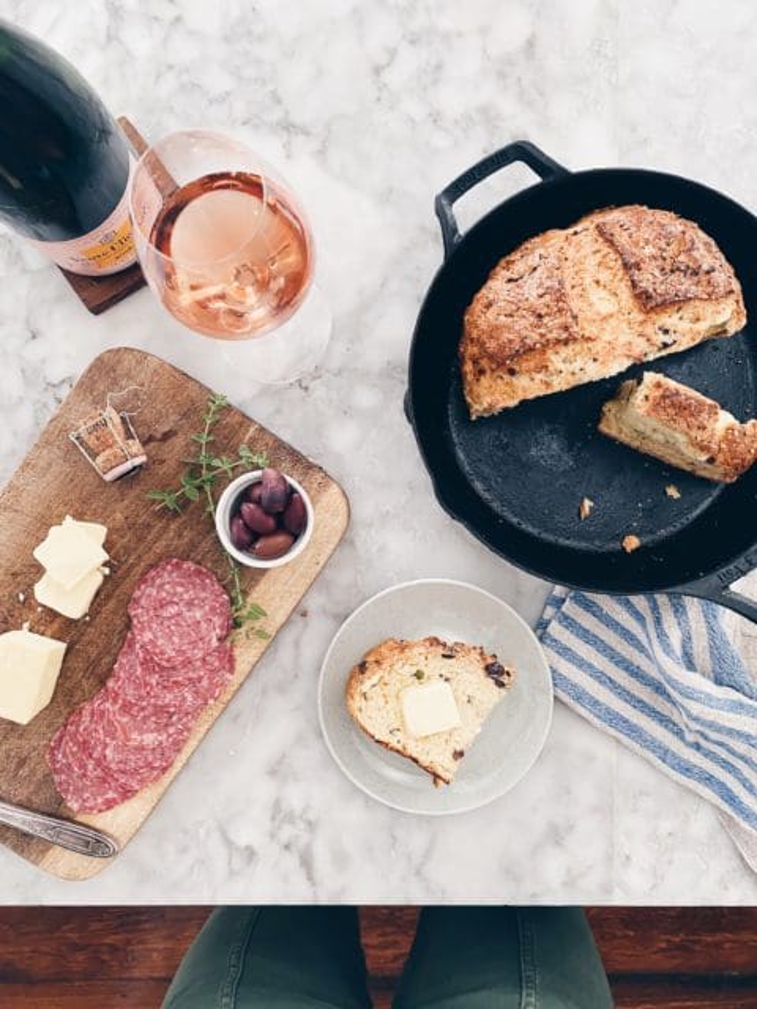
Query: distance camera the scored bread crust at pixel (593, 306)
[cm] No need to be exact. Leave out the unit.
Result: 97
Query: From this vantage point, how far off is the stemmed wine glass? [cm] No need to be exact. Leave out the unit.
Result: 90
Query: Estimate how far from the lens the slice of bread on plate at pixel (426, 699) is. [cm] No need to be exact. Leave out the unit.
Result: 99
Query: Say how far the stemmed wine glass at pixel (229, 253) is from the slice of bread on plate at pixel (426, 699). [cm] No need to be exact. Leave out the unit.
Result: 34
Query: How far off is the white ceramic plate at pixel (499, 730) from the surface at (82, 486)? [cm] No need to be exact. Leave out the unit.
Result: 35
